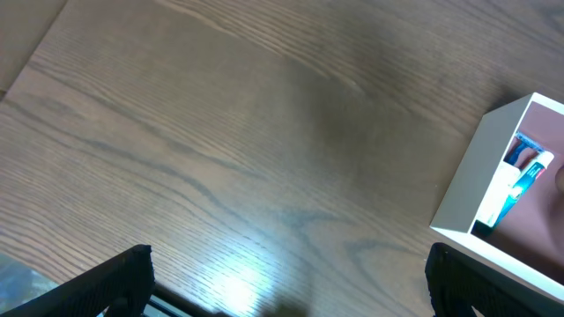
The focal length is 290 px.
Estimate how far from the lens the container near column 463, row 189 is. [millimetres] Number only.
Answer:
368
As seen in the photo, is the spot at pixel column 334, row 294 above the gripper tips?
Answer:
no
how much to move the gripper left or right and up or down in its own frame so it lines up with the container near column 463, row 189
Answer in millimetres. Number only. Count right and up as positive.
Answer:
[+232, -126]
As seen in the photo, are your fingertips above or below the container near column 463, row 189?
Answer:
below
